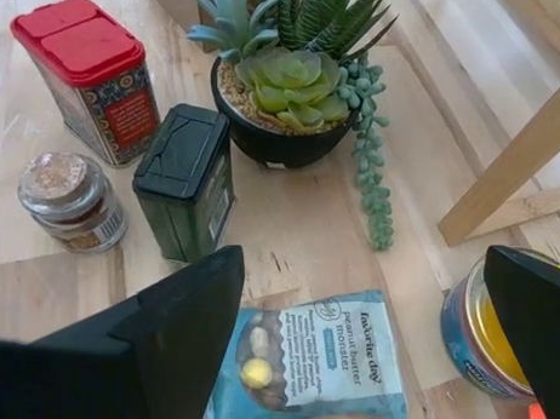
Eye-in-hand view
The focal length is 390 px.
If you had to point to where the dark green tin at pixel column 183, row 183 is, would you point right or left of centre? Return JSON. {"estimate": "left"}
Should the operator aim the camera further right or left to frame the dark green tin at pixel column 183, row 183 in the middle? Return JSON. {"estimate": "left"}
